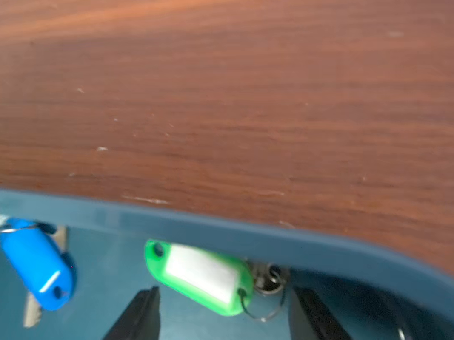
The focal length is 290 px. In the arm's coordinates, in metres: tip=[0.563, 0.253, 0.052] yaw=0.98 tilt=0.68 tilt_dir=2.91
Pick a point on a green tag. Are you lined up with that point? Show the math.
Green tag: pixel (209, 276)
Going straight down, the gripper lands at: (220, 293)
Error right in the image ≈ -0.004 m
Error up in the image ≈ 0.006 m
Image right, in the arm's axes = (cos(yaw), sin(yaw)) = (cos(0.98), sin(0.98)) = (0.557, 0.830)
Image up, in the arm's axes = (-sin(yaw), cos(yaw)) = (-0.830, 0.557)
Move = error right × image right + error up × image up = -0.004 × (0.557, 0.830) + 0.006 × (-0.830, 0.557) = (-0.007, 0.000) m
Target = tip + move = (0.563, 0.253) + (-0.007, 0.000) = (0.556, 0.253) m
Length of the move = √((-0.007)² + 0.000²) = 0.007 m
Lined up (within 0.02 m)? 0.007 < 0.02, so yes
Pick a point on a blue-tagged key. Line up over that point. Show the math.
Blue-tagged key: pixel (30, 250)
Going straight down, the gripper lands at: (220, 293)
Error right in the image ≈ -0.096 m
Error up in the image ≈ 0.008 m
Image right, in the arm's axes = (cos(yaw), sin(yaw)) = (cos(0.98), sin(0.98)) = (0.557, 0.830)
Image up, in the arm's axes = (-sin(yaw), cos(yaw)) = (-0.830, 0.557)
Move = error right × image right + error up × image up = -0.096 × (0.557, 0.830) + 0.008 × (-0.830, 0.557) = (-0.060, -0.075) m
Target = tip + move = (0.563, 0.253) + (-0.060, -0.075) = (0.503, 0.178) m
Length of the move = √((-0.060)² + (-0.075)²) = 0.096 m
Lined up to begin with (within 0.02 m)? 0.096 ≥ 0.02, so no
